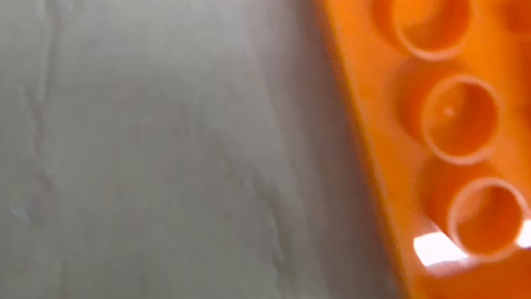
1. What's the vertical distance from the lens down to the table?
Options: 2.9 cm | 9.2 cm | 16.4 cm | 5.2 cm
9.2 cm
